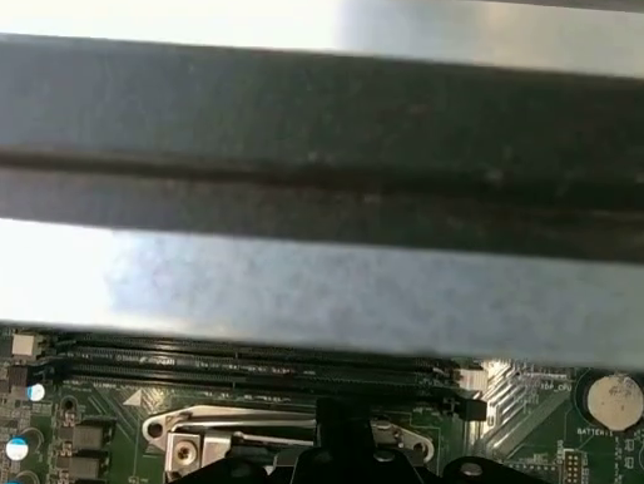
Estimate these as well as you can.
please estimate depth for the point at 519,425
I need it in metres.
Around 0.179 metres
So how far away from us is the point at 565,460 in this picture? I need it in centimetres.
Around 17.9 centimetres
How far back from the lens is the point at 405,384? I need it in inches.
Around 6.9 inches
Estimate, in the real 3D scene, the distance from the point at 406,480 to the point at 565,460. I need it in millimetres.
Around 105 millimetres
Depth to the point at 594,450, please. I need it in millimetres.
Around 180 millimetres
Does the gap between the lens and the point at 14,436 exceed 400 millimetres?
No
